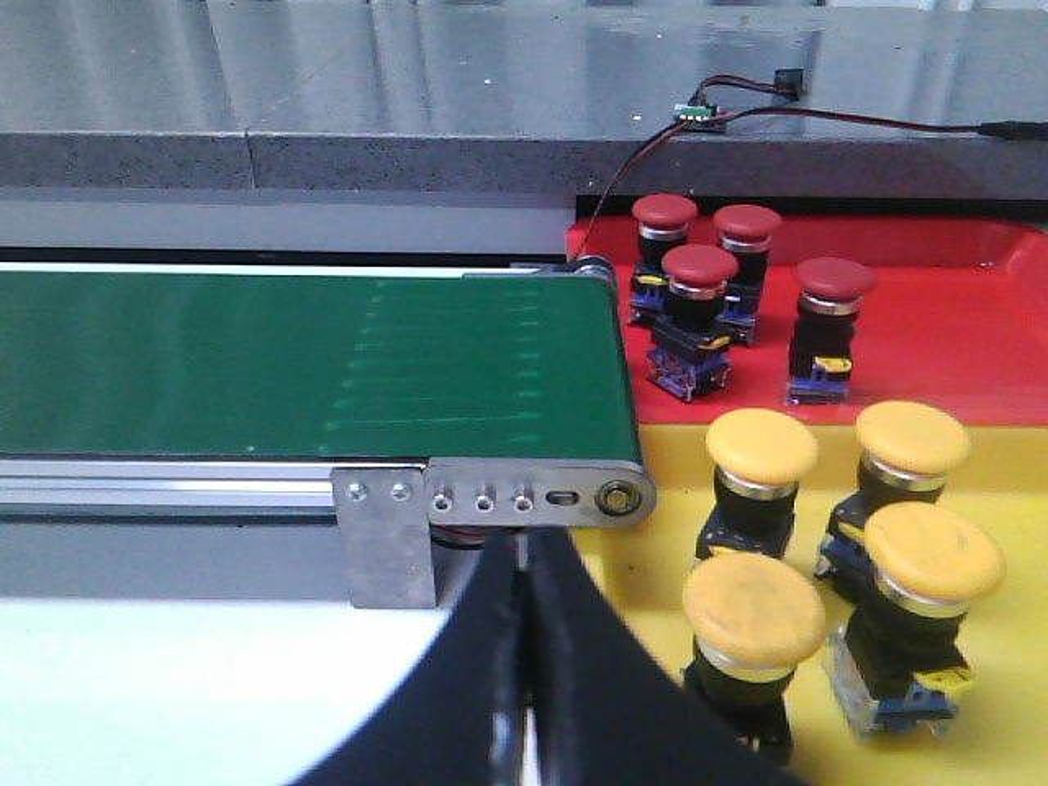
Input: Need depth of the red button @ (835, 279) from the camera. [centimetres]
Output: Roughly 39.4 centimetres.
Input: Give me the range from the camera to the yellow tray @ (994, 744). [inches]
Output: Roughly 10.5 inches.
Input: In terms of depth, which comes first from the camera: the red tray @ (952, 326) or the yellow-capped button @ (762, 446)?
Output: The yellow-capped button.
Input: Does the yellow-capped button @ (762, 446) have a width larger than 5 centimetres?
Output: No.
